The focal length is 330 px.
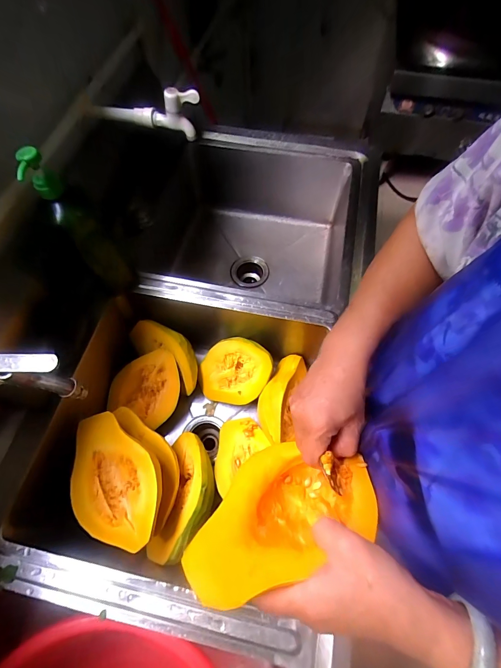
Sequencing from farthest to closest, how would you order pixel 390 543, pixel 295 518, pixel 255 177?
pixel 255 177, pixel 295 518, pixel 390 543

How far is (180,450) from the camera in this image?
698 millimetres

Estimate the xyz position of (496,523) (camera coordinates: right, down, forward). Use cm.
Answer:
(16.2, 12.5, 21.7)

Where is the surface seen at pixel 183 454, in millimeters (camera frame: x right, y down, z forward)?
(-141, 253, 691)

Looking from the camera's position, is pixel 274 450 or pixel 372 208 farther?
pixel 372 208

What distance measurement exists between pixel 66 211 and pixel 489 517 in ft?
2.06

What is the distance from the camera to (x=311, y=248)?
111.5 cm

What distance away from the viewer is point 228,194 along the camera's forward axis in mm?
1058

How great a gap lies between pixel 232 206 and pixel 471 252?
0.95 meters

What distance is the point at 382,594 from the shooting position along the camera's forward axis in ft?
0.77

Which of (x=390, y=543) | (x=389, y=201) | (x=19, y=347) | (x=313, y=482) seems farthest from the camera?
(x=389, y=201)

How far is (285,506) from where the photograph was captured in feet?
1.19

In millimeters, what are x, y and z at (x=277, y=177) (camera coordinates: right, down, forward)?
(85, -495, 1043)

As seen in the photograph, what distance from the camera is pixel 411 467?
284 mm

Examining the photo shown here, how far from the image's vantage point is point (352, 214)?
0.82 metres

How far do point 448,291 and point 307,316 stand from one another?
0.40 metres

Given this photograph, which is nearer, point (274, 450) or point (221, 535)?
point (221, 535)

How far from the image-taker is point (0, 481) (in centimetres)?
51.7

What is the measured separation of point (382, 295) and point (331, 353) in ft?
0.29

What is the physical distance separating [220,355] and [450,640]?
2.004 ft

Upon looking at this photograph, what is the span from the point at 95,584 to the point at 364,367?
1.558 feet

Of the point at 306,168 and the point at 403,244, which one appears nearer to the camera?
the point at 403,244

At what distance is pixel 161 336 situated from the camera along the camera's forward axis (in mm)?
777
